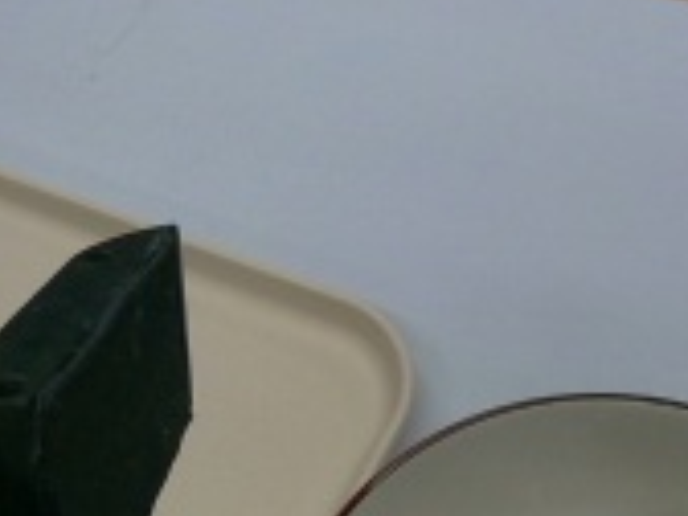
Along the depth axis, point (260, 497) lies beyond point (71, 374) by 163 millimetres.
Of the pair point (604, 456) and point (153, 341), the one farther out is point (604, 456).
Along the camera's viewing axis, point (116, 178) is 330 millimetres out.
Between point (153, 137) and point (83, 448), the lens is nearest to point (83, 448).
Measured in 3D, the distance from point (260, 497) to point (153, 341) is 155 millimetres.
